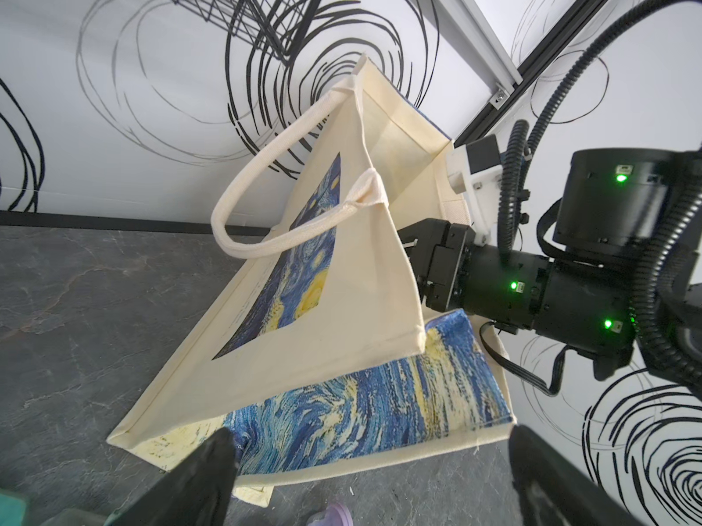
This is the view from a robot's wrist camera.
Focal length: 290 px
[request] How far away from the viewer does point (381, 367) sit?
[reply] Looks like 209 mm.
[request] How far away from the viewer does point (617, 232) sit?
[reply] Looks like 161 mm.
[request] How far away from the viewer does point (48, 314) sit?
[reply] Looks like 304 mm.
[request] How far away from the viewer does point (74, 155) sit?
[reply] Looks like 353 mm.
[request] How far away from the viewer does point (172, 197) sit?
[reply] Looks like 444 mm.
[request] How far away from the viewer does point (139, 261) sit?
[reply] Looks like 384 mm.
